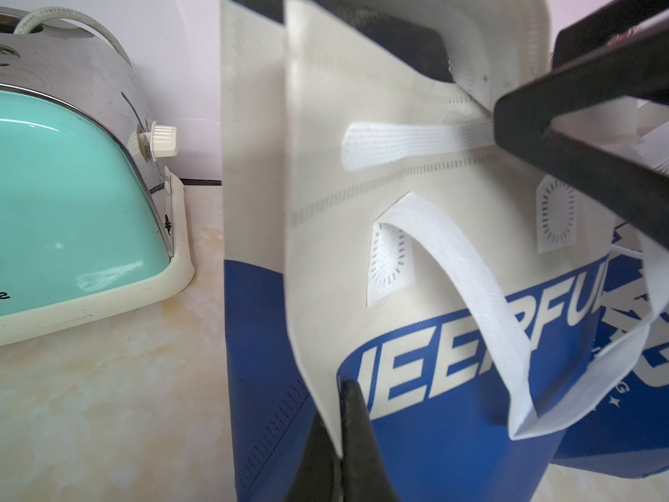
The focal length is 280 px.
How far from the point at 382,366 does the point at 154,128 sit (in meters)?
0.274

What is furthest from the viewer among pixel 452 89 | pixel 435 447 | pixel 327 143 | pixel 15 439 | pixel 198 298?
pixel 198 298

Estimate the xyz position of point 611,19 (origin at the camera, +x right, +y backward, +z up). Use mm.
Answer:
(92, -91, 73)

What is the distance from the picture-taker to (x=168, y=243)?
0.261 meters

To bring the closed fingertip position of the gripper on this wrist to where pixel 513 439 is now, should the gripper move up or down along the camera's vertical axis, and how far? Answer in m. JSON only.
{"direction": "down", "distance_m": 0.027}

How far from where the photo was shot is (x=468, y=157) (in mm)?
95

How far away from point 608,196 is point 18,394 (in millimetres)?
365

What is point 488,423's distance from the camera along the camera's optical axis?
0.118 m

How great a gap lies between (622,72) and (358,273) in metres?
0.073

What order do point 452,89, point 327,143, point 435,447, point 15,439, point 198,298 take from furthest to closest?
point 198,298 > point 15,439 > point 435,447 > point 452,89 > point 327,143

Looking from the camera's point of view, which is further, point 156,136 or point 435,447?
point 156,136

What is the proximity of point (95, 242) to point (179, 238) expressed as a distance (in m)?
0.081

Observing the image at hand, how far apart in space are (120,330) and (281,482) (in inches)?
9.42

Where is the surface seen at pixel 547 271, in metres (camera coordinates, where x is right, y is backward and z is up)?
(0.090, -0.119, -0.008)

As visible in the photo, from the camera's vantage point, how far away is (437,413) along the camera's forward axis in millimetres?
106

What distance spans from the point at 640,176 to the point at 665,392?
0.674 ft

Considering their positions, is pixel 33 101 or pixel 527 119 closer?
pixel 527 119

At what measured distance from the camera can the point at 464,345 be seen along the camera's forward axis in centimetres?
10.5

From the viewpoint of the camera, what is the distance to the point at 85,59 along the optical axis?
0.206 meters

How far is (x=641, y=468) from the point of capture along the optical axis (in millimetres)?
212

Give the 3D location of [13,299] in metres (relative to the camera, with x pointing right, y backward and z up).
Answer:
(-0.242, -0.214, -0.034)

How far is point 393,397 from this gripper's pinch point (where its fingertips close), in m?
0.020

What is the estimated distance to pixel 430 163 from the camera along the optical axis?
3.45 inches

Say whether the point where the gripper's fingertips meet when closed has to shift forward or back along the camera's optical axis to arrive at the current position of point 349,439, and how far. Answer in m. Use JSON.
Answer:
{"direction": "back", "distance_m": 0.026}

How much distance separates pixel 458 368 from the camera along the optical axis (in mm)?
106

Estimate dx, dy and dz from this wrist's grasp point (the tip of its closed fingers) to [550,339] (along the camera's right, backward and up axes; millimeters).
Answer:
(98, -33, 10)

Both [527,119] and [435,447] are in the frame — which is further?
[435,447]
